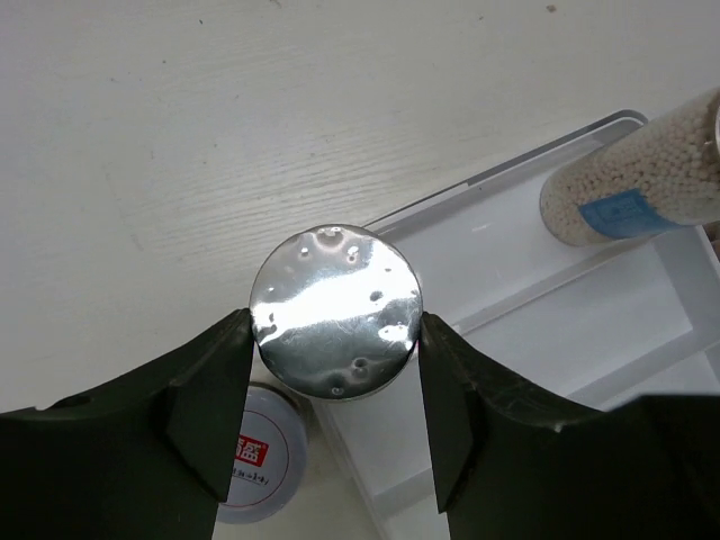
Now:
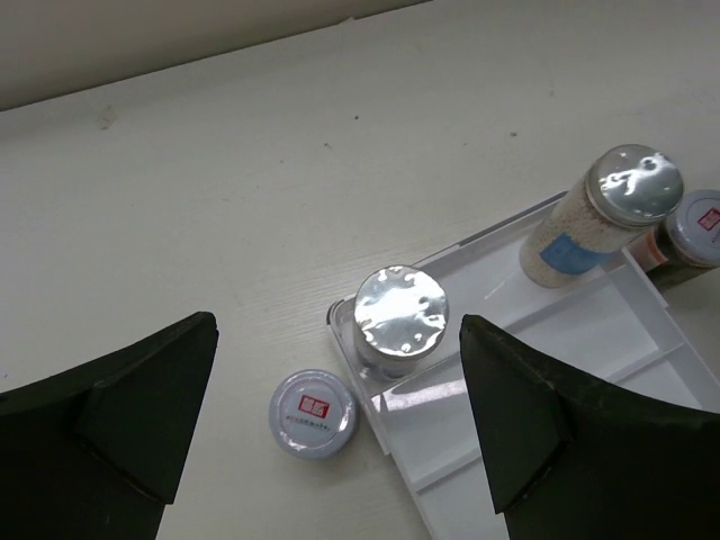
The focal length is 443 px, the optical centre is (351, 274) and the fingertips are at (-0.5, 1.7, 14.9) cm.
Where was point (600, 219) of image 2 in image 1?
[717, 184]
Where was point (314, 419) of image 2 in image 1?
[245, 467]
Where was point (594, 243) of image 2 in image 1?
[684, 213]
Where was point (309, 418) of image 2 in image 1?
[238, 466]
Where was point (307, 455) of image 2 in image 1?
[241, 519]
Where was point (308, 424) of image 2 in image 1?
[237, 475]
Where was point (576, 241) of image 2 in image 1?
[653, 205]
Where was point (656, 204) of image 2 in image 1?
out of view
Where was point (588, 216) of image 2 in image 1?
[698, 175]
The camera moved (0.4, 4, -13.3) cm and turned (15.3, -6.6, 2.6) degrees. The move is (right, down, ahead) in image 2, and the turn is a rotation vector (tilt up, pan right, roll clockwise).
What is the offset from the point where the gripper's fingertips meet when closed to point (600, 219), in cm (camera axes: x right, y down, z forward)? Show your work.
Same point in image 1: (717, 184)
Lens distortion: small
With the camera's turn undone = (717, 184) rotated by (-15.3, 6.6, -2.6) degrees = (799, 281)
Parallax in x = 799 - 600 = 199 px
Pixels from centre = 799 - 351 = 448 px
Depth = (focal length * move right - pixels from centre * move ahead) / parallax = (443 * 0.4 - 448 * (-13.3)) / 199 = (177.2 - (-5958.4)) / 199 = 6135.6 / 199 = 30.8 cm
Right of the camera = (x - centre x) * depth / focal length = (600 - 351) * 30.8 / 443 = 17.3 cm
Down from the camera = (y - centre y) * depth / focal length = (219 - 274) * 30.8 / 443 = -3.8 cm
From the fingertips = (right, down, depth) - fingertips = (17.3, -3.8, 30.8) - (-0.5, 1.7, 14.9) = (17.8, -5.5, 15.9) cm
Between the fingers? no
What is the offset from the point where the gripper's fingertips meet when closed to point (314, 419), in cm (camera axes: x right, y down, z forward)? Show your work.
Same point in image 1: (245, 467)
Lens distortion: small
With the camera's turn undone = (245, 467) rotated by (-15.3, 6.6, -2.6) degrees = (297, 629)
Parallax in y = 629 - 419 = 210 px
Pixels from centre = 629 - 274 = 355 px
Depth = (focal length * move down - pixels from centre * move ahead) / parallax = (443 * 4 - 355 * (-13.3)) / 210 = (1772 - (-4721.5)) / 210 = 6493.5 / 210 = 30.9 cm
Right of the camera = (x - centre x) * depth / focal length = (314 - 351) * 30.9 / 443 = -2.6 cm
Down from the camera = (y - centre y) * depth / focal length = (419 - 274) * 30.9 / 443 = 10.1 cm
From the fingertips = (right, down, depth) - fingertips = (-2.6, 10.1, 30.9) - (-0.5, 1.7, 14.9) = (-2.1, 8.4, 16.0) cm
Between the fingers? no
